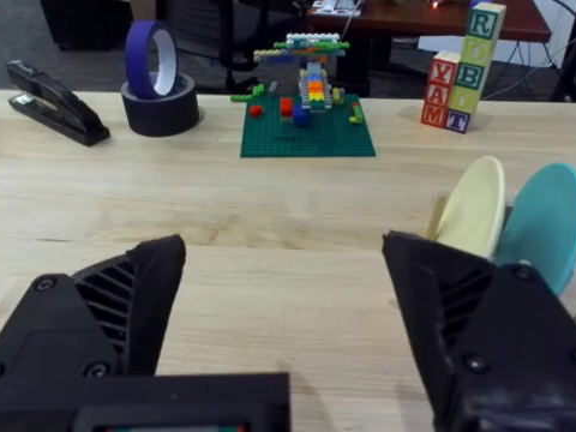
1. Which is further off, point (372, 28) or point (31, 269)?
point (372, 28)
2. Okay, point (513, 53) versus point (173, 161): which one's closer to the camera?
point (173, 161)
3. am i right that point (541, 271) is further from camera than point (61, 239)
no
